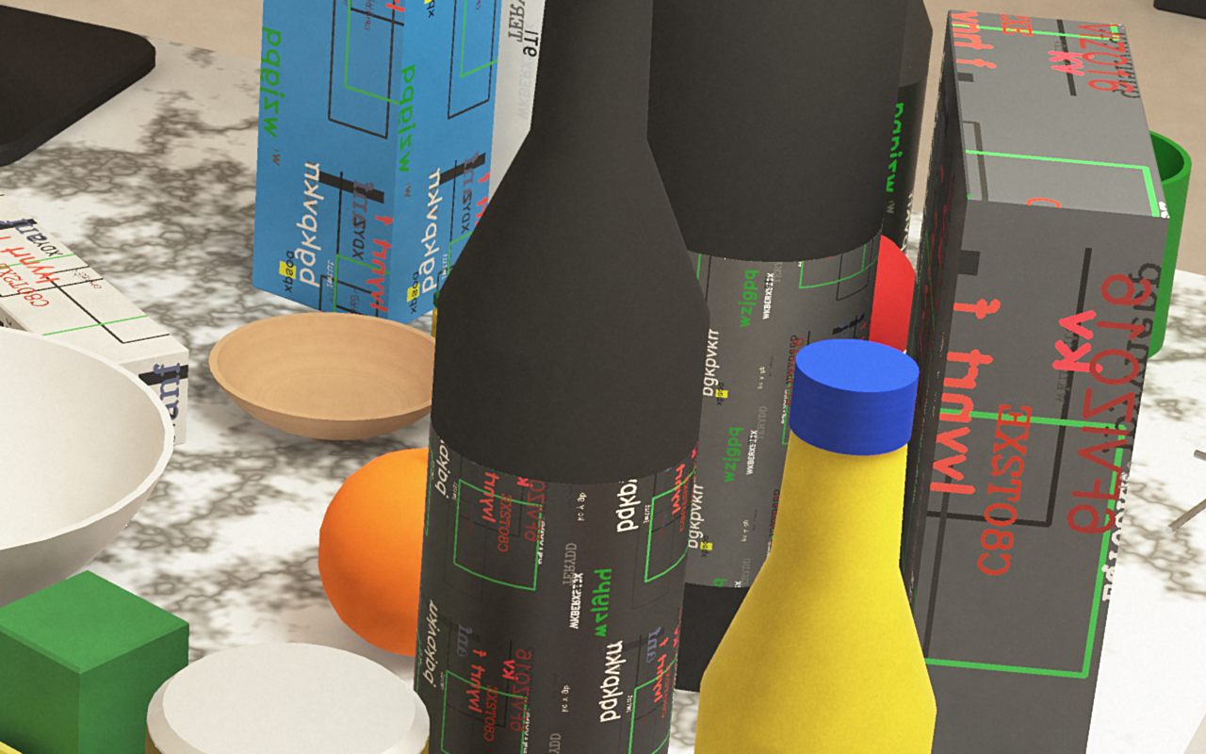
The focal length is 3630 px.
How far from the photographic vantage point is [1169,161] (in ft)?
4.808

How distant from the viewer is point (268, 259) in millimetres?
1446

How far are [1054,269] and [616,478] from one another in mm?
162

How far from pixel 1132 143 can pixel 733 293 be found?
0.131m

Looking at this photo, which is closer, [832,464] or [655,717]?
[832,464]

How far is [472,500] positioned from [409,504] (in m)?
0.166

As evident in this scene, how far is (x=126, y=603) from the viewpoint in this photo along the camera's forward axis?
1123 millimetres

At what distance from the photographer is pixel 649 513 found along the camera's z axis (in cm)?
100.3

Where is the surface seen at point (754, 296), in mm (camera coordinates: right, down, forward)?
(47, -25, 1130)

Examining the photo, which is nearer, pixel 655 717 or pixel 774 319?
pixel 655 717

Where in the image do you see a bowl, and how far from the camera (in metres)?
[328,373], 1.379 metres

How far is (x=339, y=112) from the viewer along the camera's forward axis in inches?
55.14

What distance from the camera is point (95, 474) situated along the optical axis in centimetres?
124.9

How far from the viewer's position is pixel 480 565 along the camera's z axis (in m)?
1.007

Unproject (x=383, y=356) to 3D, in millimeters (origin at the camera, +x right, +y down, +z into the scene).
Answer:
(-84, -8, 1383)

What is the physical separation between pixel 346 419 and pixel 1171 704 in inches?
12.35

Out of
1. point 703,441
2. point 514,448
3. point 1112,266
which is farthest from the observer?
point 703,441

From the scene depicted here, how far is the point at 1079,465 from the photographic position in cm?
109.5
